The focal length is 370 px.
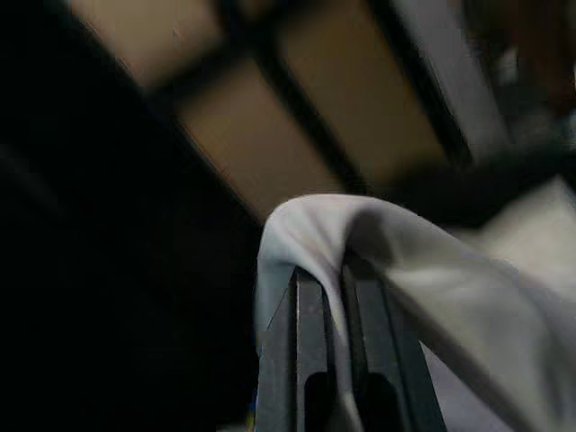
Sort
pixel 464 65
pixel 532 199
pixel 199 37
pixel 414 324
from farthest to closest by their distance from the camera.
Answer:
pixel 464 65, pixel 199 37, pixel 532 199, pixel 414 324

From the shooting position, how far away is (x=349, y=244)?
0.101 metres

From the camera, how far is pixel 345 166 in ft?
2.865

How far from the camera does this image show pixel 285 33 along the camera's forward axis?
818 millimetres

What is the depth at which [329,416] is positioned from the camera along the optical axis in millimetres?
71

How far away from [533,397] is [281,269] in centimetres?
7.3

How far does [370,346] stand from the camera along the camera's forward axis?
0.072 m

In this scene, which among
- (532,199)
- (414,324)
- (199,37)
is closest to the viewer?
(414,324)

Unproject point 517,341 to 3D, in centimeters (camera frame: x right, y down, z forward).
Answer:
(6.3, 3.6, 10.2)

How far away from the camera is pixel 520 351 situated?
0.331 ft

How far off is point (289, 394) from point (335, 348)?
0.015 m

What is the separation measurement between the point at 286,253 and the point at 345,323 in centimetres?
2.4

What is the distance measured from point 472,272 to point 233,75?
777 millimetres

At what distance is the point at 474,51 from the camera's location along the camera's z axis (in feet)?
3.288

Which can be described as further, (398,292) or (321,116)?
(321,116)

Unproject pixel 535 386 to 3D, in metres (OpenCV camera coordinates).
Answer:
(0.064, 0.046, 0.097)

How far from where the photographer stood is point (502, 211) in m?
0.266

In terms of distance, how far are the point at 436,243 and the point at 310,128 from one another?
0.758 m

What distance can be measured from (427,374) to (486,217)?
0.235 m

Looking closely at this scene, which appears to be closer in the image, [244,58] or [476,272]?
[476,272]

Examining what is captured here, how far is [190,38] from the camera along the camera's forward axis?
2.542ft

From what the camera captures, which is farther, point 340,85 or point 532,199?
point 340,85

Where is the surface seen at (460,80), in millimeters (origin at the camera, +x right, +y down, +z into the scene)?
(452, -342, 975)
